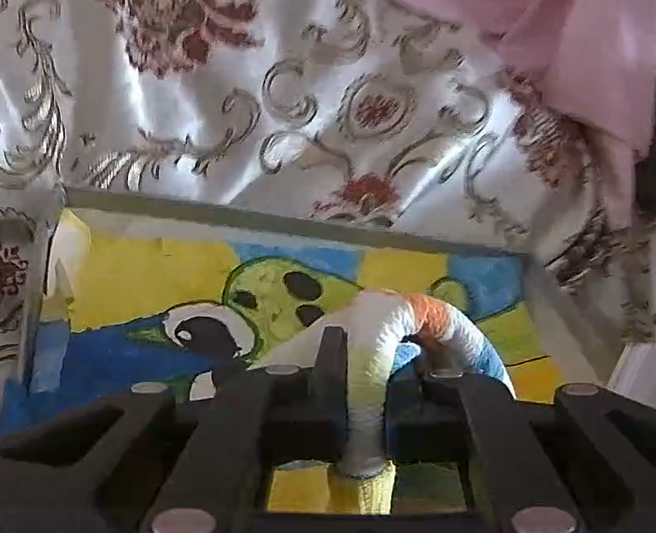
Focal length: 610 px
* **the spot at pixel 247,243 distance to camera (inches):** 15.1
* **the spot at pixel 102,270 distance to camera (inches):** 12.8
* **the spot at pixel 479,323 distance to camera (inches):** 16.7
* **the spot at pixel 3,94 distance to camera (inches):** 13.4
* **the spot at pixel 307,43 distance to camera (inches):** 19.2
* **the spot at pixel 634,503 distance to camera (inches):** 2.4
